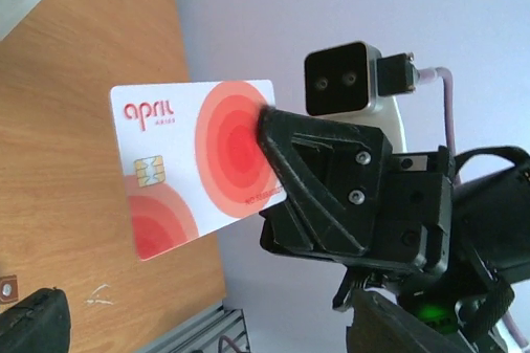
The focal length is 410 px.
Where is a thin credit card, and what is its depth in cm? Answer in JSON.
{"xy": [198, 171], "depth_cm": 14.0}
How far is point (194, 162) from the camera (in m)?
0.139
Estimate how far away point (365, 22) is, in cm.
76.0
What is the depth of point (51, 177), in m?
0.436
